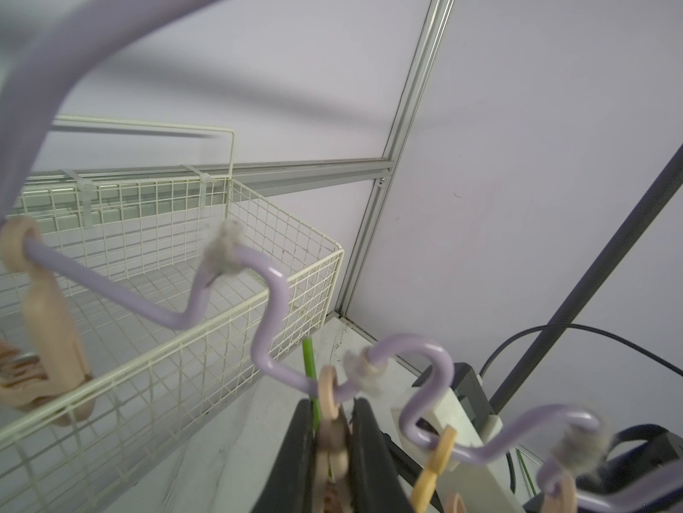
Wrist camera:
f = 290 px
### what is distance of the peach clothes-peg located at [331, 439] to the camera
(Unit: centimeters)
7.6 cm.

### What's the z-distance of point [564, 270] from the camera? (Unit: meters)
0.533 m.

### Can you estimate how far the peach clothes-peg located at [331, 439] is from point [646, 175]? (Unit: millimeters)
618 mm.

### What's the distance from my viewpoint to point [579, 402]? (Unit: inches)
22.6 in.

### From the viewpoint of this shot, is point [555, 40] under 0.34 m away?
Nope.

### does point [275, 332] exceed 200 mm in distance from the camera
Nope.

